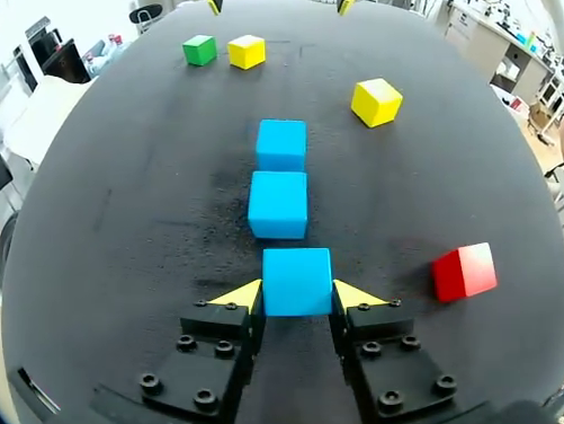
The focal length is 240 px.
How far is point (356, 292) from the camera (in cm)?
9.2
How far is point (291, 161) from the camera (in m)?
0.14
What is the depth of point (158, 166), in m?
0.17
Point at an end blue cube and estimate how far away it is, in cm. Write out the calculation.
Position in the image: (297, 279)
Edges: (262, 282), (332, 282)
Size in the image = 332 − 262 = 70 px
True size ≈ 3.0 cm
Distance = focal length × true size / size in the image = 240 × 3.0 / 70 = 10.3 cm
